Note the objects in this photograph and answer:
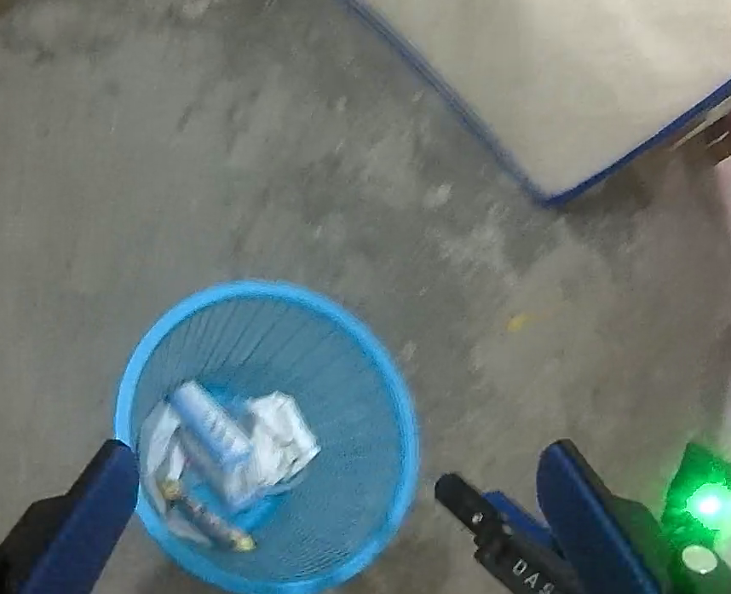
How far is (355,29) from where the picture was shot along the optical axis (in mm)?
1004

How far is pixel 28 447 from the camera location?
444 millimetres

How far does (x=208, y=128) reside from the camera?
716 millimetres

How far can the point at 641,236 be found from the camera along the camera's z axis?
1.383m

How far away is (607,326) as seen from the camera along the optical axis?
1.087 meters

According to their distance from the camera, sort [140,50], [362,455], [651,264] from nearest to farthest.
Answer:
[362,455]
[140,50]
[651,264]

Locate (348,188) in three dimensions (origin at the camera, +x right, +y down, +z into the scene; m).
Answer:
(-0.025, -0.171, 0.816)

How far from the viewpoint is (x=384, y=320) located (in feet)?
2.479

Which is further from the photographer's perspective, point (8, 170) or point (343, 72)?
point (343, 72)

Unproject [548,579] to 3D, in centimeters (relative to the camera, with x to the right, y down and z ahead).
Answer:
(9.9, 14.9, 23.8)

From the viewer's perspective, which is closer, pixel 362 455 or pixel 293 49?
pixel 362 455

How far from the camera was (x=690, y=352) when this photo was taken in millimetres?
1321

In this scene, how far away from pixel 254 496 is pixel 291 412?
9.6cm

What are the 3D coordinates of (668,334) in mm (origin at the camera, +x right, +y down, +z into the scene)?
(833, 98, 1266)

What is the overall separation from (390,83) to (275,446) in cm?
76.7

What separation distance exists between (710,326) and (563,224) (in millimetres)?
834

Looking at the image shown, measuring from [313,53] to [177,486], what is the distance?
2.554 feet

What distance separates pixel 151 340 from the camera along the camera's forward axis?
0.353 metres

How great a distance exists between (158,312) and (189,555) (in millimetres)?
331

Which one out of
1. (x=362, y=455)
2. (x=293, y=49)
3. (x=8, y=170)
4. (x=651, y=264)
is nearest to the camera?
(x=362, y=455)

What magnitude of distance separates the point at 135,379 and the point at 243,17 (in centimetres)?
76.3

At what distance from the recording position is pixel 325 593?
0.553m

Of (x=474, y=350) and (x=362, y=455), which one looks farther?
(x=474, y=350)
